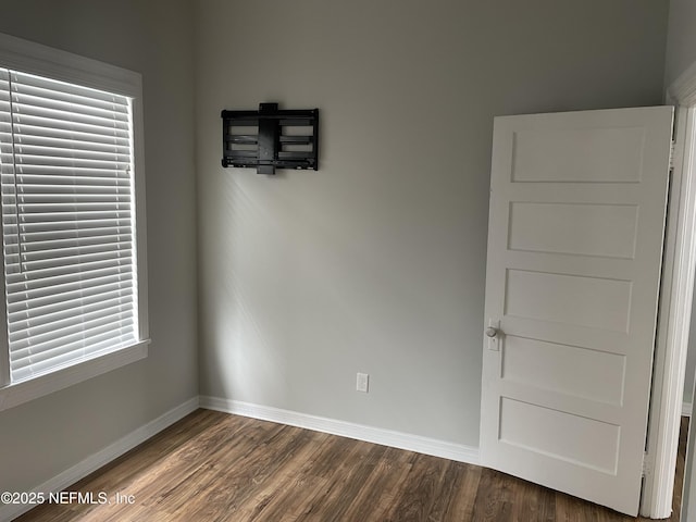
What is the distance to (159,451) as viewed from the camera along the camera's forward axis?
3.11 m

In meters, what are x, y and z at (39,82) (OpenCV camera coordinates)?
(-1.47, -0.85, 2.44)

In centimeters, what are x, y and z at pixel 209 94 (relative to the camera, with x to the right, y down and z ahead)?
(-95, -114, 351)

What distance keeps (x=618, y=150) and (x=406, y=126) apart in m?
1.15

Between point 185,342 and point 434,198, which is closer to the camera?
point 434,198

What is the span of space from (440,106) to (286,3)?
1.21 meters

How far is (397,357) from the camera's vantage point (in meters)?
3.19

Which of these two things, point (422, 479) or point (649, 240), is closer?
point (649, 240)

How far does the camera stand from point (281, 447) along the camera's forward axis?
320 centimetres

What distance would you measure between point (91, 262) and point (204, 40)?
66.5 inches

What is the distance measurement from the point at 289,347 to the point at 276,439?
0.60 meters

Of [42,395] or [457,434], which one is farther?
[457,434]

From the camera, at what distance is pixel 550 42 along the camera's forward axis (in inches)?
106

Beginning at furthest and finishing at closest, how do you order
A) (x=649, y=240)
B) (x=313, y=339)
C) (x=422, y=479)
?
(x=313, y=339) → (x=422, y=479) → (x=649, y=240)

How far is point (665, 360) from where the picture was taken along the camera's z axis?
2.45 meters

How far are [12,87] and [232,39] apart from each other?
148 cm

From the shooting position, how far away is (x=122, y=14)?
2898mm

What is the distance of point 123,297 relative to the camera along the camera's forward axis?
9.98 feet

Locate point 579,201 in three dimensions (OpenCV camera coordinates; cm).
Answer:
(113, -29, 251)

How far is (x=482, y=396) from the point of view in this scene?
2887 millimetres

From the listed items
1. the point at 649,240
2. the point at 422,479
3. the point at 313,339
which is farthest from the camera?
the point at 313,339

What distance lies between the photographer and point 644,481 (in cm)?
253

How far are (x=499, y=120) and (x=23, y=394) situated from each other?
2704 millimetres
